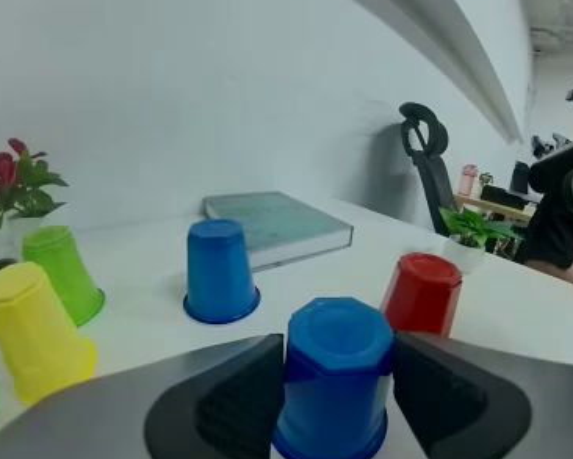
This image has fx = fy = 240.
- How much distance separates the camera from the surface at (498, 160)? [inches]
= 75.1
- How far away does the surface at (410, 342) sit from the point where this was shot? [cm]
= 7.7
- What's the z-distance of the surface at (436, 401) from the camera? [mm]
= 59
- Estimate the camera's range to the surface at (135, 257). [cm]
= 30.1
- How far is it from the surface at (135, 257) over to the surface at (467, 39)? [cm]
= 132.2
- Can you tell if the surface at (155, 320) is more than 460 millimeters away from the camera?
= no
